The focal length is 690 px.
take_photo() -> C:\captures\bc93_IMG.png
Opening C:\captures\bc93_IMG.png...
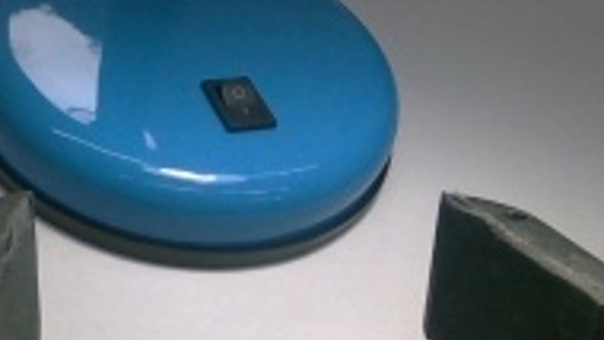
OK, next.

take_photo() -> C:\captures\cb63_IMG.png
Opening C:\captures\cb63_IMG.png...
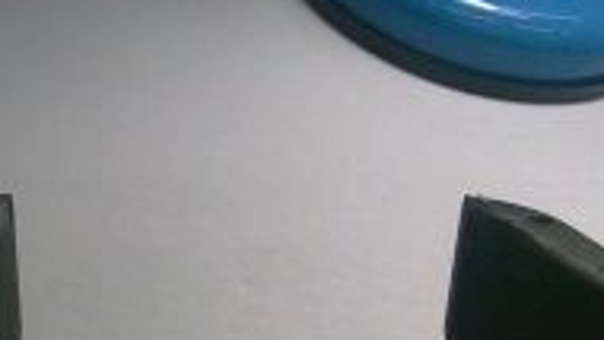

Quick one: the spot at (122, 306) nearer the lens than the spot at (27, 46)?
Yes.
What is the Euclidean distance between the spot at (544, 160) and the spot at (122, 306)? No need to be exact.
14 cm.
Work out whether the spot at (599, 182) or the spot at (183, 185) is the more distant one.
The spot at (599, 182).
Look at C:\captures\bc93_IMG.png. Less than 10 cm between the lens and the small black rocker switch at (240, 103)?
No.
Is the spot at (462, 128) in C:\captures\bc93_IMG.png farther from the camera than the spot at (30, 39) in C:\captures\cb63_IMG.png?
Yes.
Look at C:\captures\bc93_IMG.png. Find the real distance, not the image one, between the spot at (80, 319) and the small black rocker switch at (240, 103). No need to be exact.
8 cm.
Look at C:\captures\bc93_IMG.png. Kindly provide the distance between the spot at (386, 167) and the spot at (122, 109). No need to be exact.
9 cm.
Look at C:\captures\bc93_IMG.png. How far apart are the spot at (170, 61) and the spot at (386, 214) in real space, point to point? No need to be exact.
8 cm.
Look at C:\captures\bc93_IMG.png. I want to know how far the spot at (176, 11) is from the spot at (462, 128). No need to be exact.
11 cm.
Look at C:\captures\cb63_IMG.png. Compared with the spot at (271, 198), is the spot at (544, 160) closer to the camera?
No.
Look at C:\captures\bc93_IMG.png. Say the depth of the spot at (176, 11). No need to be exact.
23 cm.
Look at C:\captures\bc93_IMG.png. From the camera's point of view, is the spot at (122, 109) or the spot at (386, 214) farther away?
The spot at (386, 214).
